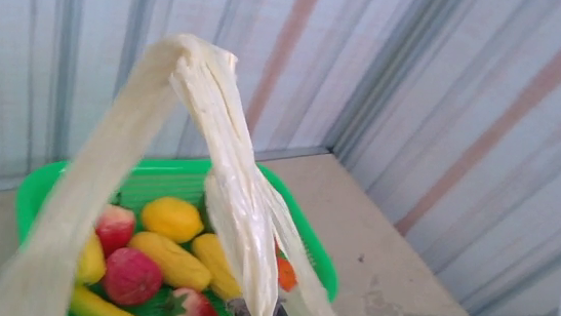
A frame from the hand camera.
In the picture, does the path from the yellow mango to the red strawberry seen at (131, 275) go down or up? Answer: down
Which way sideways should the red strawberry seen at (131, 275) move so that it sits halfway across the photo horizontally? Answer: right
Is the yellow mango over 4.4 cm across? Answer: yes
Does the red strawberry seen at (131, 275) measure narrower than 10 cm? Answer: yes
